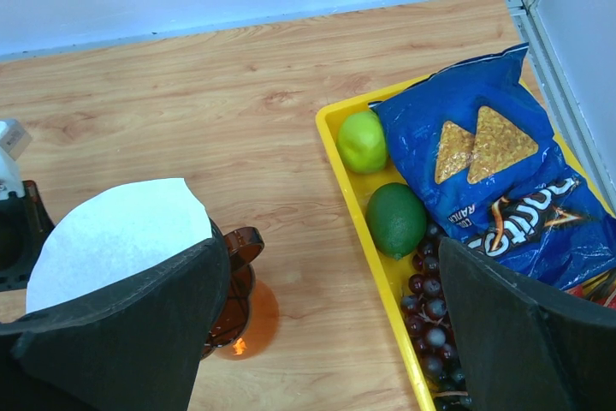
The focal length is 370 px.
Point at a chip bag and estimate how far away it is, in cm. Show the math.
Position in the image: (476, 154)
Endpoints: (436, 74), (589, 278)
Size in pixels = sqrt((589 - 436)**2 + (278 - 74)**2) = 255 px
True size ~ 23.9 cm
Depth = focal length * true size / size in pixels = 370 * 23.9 / 255 = 34.7 cm
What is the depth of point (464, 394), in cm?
8.2
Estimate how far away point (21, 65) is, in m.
0.594
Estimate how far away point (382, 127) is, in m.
0.403
